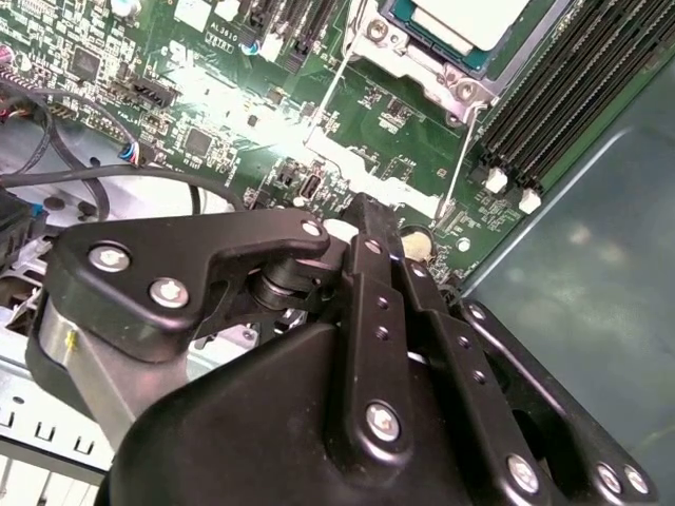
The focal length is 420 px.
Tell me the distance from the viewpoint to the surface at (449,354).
0.091 m

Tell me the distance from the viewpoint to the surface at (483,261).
0.234 m

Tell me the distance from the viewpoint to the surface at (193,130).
0.203 m

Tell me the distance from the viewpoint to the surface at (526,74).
0.182 m

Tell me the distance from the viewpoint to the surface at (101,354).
0.068 m

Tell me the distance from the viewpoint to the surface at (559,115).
0.188 m

